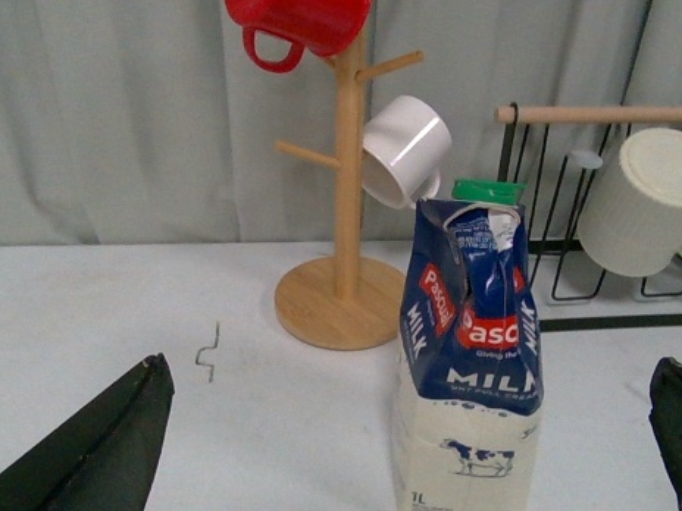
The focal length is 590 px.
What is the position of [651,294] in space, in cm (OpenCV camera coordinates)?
(28.7, 3.6, 53.7)

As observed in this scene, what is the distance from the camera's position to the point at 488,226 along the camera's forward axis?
0.250m

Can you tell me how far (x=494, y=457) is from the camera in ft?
0.987

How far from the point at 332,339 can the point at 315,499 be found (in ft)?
0.451

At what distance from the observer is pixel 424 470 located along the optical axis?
12.49 inches

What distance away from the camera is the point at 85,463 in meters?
0.074

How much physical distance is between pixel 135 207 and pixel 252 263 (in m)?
0.124

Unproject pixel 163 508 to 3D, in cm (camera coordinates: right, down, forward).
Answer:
(-10.7, 15.3, 35.8)

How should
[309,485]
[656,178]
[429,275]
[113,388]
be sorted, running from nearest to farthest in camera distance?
[113,388] < [429,275] < [309,485] < [656,178]

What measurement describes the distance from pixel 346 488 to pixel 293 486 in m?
0.033

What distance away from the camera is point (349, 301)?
0.511 meters

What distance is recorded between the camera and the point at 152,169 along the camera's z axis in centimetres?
54.3

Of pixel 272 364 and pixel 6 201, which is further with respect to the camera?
pixel 6 201

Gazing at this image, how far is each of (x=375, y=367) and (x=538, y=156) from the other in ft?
0.822

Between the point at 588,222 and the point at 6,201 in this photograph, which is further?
the point at 6,201

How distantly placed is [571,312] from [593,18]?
0.822 ft

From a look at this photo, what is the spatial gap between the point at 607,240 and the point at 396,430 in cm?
23.8

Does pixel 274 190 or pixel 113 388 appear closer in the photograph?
pixel 113 388

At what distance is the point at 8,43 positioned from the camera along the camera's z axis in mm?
472

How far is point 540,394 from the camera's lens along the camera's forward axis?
281 millimetres

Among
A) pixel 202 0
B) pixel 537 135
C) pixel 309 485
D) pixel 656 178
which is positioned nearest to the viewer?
pixel 309 485

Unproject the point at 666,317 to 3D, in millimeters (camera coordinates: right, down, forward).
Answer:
(286, 55, 511)

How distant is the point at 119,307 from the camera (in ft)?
1.718
